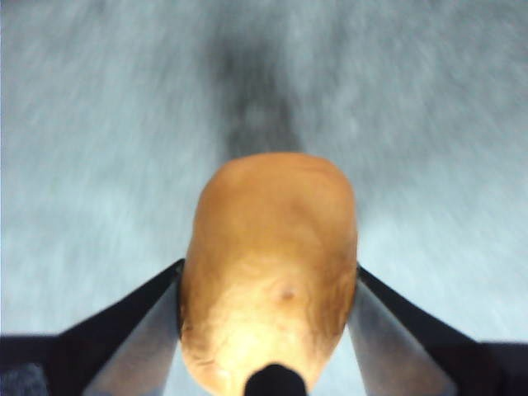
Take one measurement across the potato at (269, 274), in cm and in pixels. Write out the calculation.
Actual span ≈ 5.0 cm
Edge pixels: (183, 271), (354, 277)
Span in the image = √((354 − 183)² + (277 − 271)²) = 171 px
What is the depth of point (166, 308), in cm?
10.1
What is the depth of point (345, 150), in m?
0.15
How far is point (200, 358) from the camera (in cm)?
9.8
